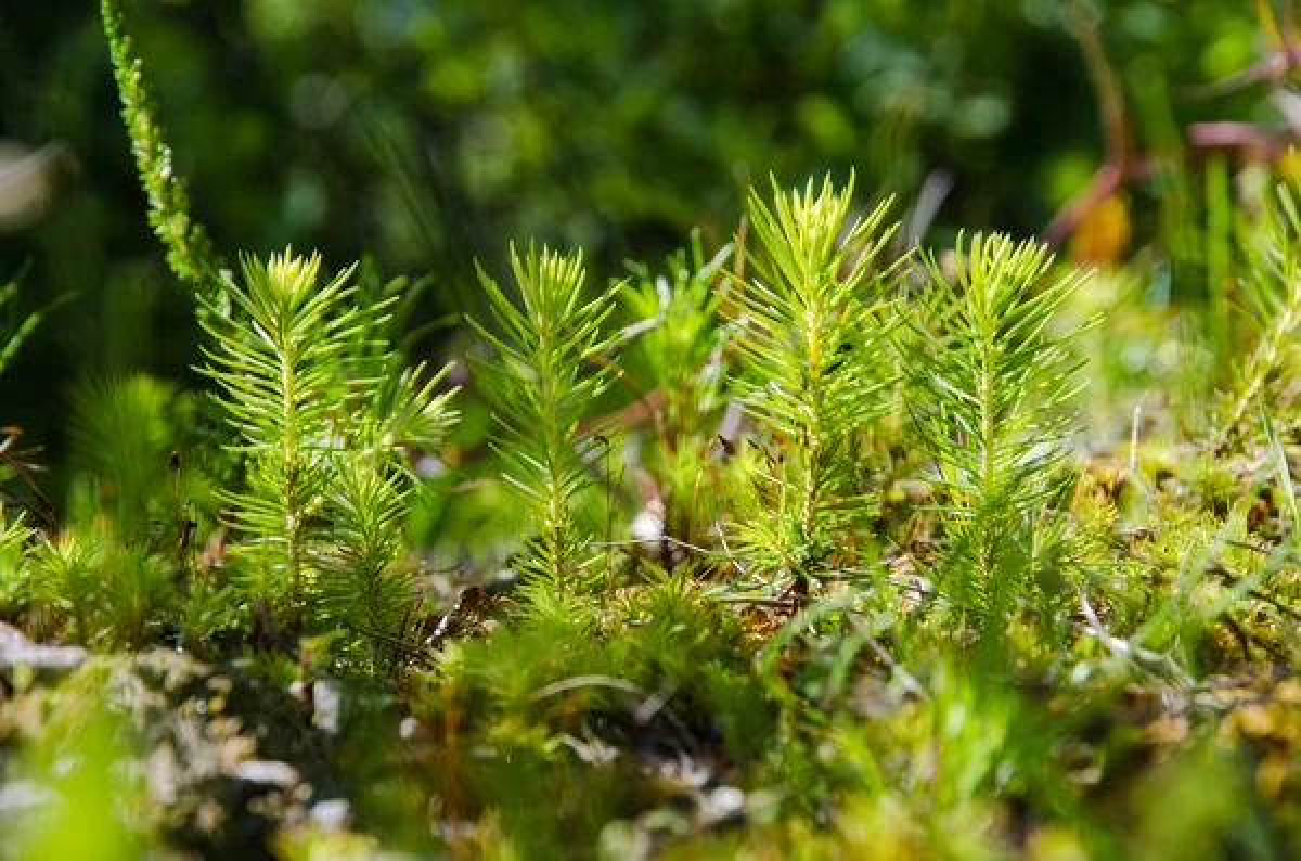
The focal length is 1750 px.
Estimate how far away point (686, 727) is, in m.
0.306
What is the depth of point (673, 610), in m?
0.325
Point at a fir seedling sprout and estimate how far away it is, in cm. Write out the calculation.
Position in the image: (812, 374)
Opposite edges: (799, 590), (829, 178)
Size in the image = sqrt((829 - 799)**2 + (590 - 178)**2) = 413 px
True size ~ 7.8 cm
Depth = focal length * true size / size in the image = 1750 * 7.8 / 413 = 33.1 cm
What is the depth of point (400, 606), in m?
0.342
